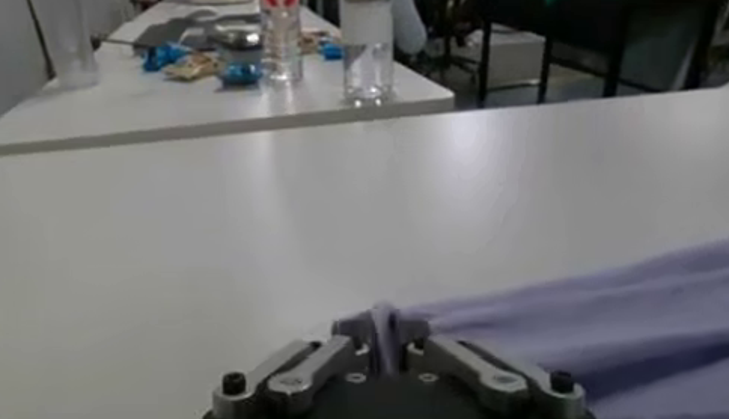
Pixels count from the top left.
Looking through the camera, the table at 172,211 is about 0.391 meters away.
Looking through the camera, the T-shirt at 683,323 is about 0.256 meters away.
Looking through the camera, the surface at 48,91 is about 0.761 meters away.
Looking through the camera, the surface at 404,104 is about 0.637 meters away.
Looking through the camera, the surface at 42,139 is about 0.553 meters away.
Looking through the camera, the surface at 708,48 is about 2.322 meters away.
